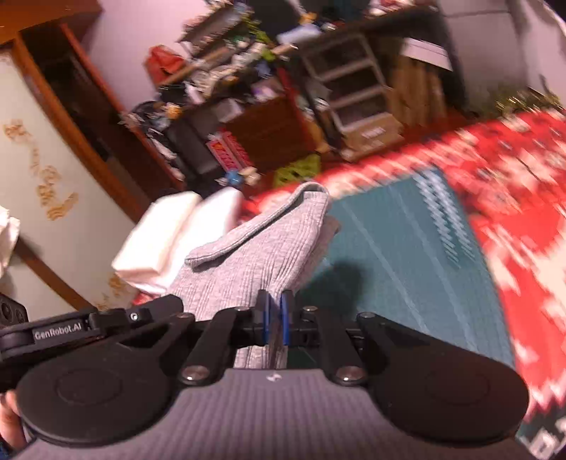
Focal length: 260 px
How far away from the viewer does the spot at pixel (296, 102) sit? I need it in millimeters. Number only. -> 1498
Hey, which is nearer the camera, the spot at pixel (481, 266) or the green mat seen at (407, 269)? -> spot at pixel (481, 266)
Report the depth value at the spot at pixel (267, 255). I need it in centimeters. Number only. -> 16.5
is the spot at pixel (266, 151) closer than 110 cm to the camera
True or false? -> False
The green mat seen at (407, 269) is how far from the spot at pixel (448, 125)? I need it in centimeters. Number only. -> 144.7
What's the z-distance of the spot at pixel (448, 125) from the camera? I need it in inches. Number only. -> 46.7
